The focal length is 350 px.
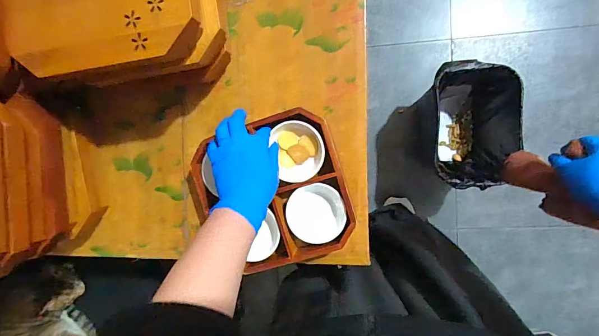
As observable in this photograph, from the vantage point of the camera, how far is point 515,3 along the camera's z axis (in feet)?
3.654

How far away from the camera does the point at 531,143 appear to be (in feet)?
3.737

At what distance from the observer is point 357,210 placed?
0.534 m

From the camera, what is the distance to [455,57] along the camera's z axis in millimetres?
1140

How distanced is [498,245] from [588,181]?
36.77 inches

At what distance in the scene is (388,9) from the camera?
1.214 m

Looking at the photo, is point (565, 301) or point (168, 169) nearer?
point (168, 169)

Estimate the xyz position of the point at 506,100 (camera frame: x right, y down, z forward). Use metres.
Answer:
(0.518, -0.169, 0.880)

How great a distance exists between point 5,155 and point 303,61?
40.2 cm

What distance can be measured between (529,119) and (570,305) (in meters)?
0.605

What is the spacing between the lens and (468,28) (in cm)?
112.3

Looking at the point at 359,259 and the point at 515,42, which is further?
the point at 515,42

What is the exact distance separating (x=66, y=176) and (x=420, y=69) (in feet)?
3.459

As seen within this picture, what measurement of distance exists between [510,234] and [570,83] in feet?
1.710

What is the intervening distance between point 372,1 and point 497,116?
23.67 inches

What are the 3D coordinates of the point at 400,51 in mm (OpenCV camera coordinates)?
(342, -393, 1189)

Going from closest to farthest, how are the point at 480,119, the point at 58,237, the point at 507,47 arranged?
the point at 58,237
the point at 480,119
the point at 507,47

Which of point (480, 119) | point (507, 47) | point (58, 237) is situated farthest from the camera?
point (507, 47)

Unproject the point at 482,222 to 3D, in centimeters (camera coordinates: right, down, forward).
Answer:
(61.7, 18.4, 118.7)

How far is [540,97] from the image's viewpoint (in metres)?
1.141

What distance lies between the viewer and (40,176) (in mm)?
469

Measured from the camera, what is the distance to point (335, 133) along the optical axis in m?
0.532

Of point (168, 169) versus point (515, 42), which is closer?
point (168, 169)
